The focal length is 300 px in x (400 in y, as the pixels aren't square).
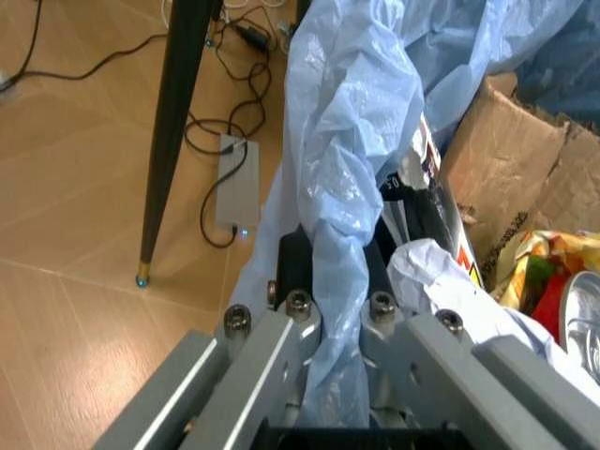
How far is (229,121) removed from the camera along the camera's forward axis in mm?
1115

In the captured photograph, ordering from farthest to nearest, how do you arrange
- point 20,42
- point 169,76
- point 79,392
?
point 20,42
point 79,392
point 169,76

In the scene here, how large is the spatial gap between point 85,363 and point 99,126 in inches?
20.95

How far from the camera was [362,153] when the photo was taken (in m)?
0.09

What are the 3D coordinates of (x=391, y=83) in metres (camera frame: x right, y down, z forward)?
(0.031, -0.035, 0.099)

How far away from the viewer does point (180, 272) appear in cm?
85.3

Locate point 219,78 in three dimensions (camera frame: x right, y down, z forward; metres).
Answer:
(-0.302, -0.434, 1.176)

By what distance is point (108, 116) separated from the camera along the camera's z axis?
0.94 m

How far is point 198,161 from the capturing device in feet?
3.29

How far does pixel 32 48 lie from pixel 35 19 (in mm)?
98

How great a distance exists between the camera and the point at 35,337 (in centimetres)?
67.8

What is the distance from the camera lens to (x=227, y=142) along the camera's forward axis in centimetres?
103.3

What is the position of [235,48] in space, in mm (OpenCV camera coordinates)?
(-259, -563, 1270)

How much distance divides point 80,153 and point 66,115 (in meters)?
0.11

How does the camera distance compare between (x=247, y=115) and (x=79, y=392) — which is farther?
(x=247, y=115)

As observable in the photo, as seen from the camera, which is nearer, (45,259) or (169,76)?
(169,76)

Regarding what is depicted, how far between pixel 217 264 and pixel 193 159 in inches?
11.35

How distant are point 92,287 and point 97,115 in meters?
0.42

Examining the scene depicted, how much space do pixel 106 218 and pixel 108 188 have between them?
74 mm

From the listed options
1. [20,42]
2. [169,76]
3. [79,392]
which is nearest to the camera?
[169,76]

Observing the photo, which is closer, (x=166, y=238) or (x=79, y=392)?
(x=79, y=392)

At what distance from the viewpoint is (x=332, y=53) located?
0.11m

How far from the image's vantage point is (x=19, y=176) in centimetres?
79.2
